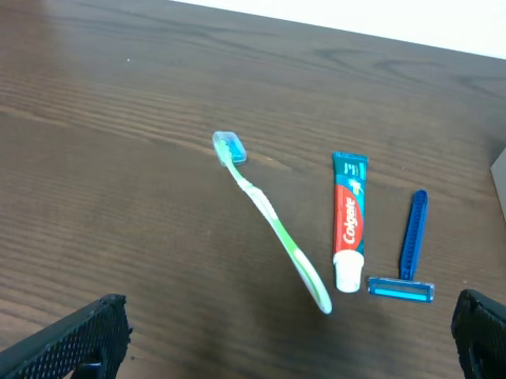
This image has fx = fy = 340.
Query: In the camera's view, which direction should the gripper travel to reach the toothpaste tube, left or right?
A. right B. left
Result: A
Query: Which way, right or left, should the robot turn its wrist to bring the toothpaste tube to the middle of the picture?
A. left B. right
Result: B
